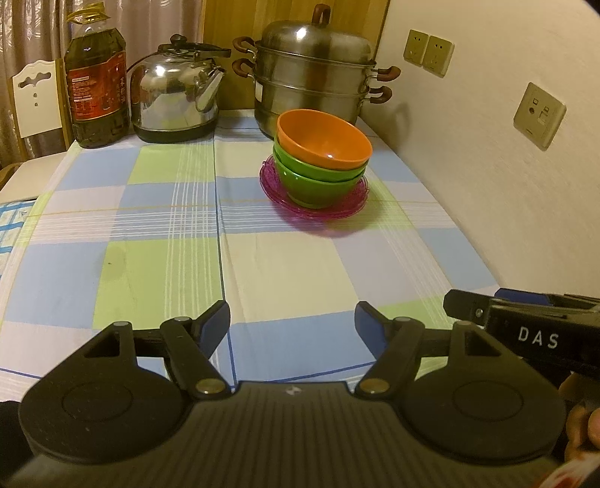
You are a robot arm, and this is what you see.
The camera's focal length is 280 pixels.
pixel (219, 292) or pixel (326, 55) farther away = Pixel (326, 55)
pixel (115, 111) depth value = 20.2 in
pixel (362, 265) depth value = 16.1 in
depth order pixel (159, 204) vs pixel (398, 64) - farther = Pixel (398, 64)
